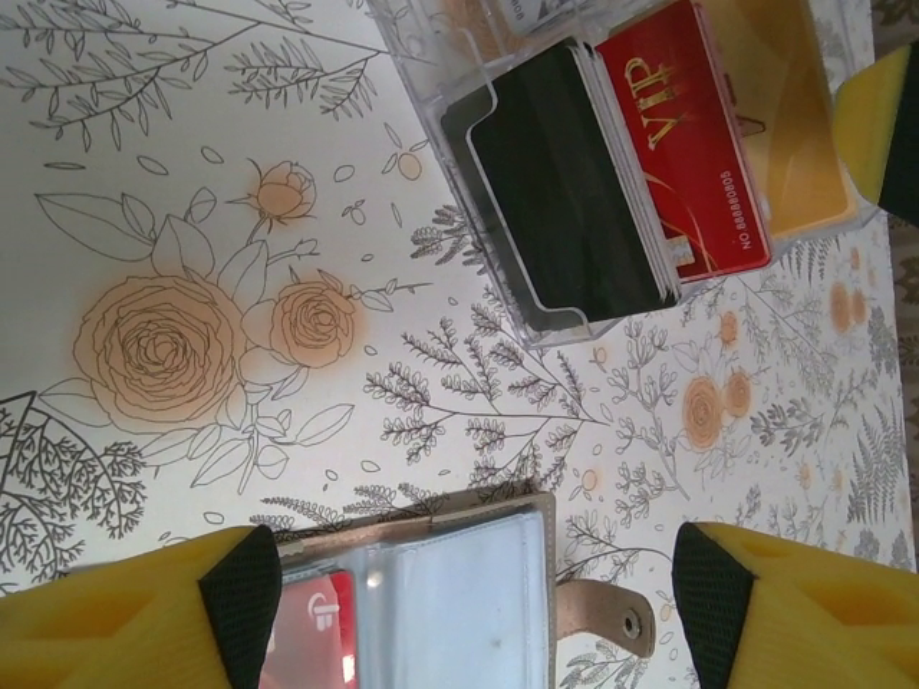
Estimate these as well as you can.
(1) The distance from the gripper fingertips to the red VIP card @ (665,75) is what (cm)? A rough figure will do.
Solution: 16 cm
